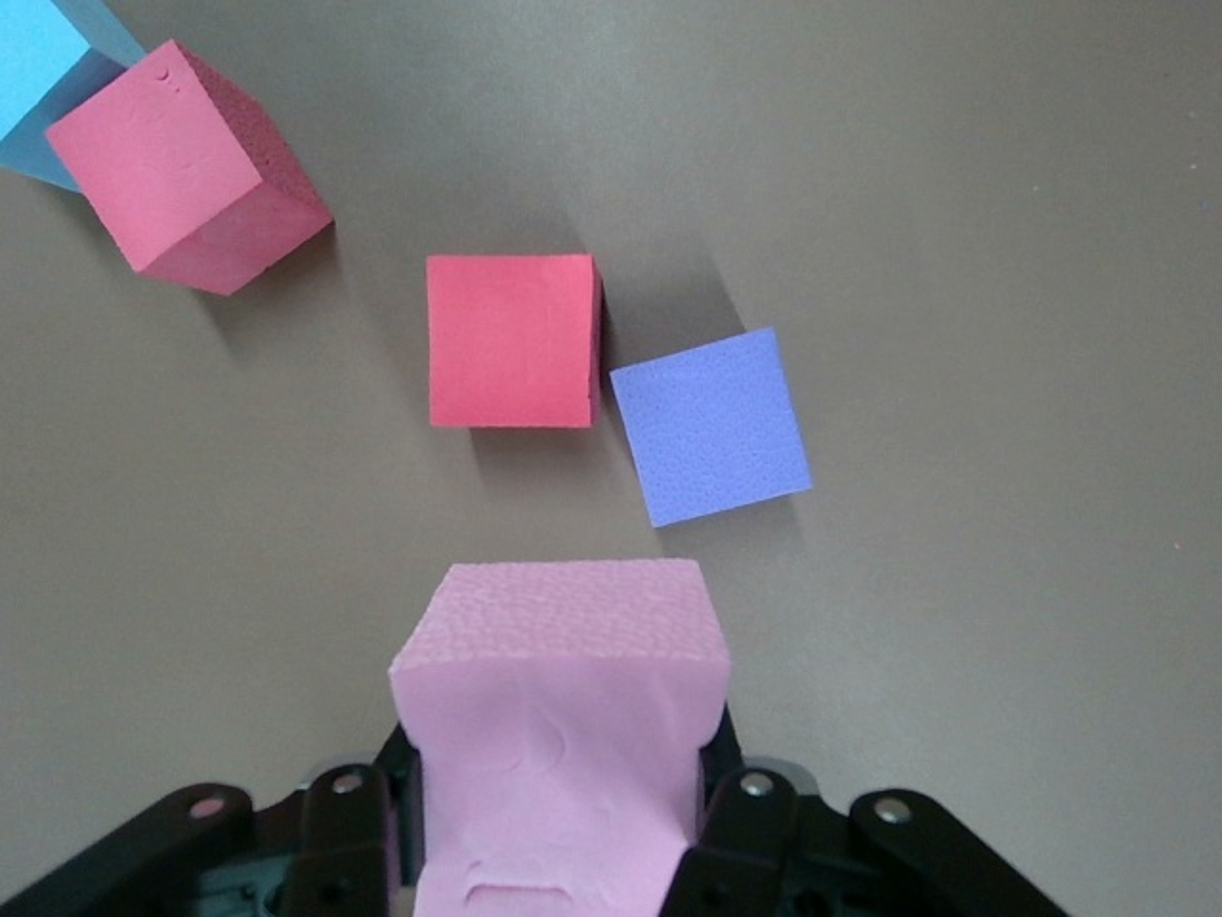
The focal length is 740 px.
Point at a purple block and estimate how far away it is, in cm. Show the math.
Location: (711, 425)
Edges: (631, 448), (792, 407)
Span in pixels = √((792 - 631)² + (448 - 407)²) = 166 px
Real span ≈ 6.0 cm
Depth = focal length × real span / span in pixels = 740 × 6.0 / 166 = 26.7 cm
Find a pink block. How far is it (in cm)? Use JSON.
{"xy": [180, 161], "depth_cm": 26.4}
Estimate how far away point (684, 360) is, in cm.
26.6
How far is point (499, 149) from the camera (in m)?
0.32
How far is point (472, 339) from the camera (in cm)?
26.7
